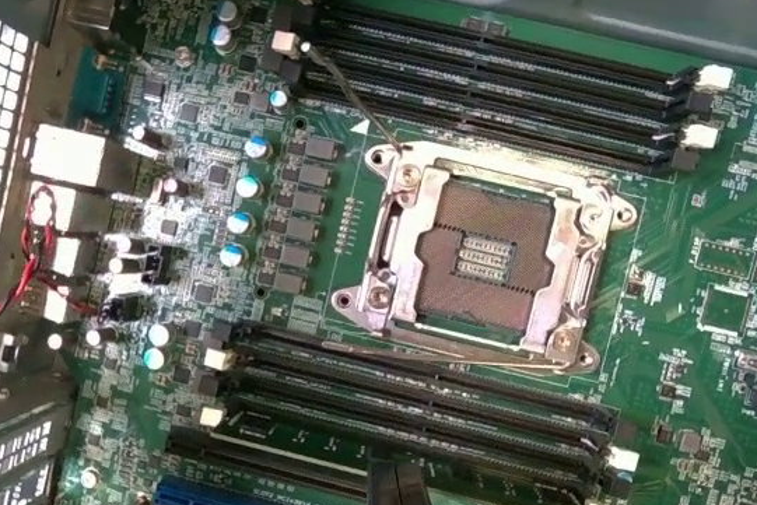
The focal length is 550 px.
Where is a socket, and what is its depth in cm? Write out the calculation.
Location: (483, 258)
Edge pixels: (374, 231), (595, 280)
Size in pixels = sqrt((595 - 374)^2 + (280 - 231)^2) = 226 px
Actual size: about 8.4 cm
Distance from the camera = focal length * actual size / size in pixels = 550 * 8.4 / 226 = 20.4 cm
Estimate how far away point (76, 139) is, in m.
0.187
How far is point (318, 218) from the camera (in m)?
0.212
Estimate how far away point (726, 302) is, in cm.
20.4
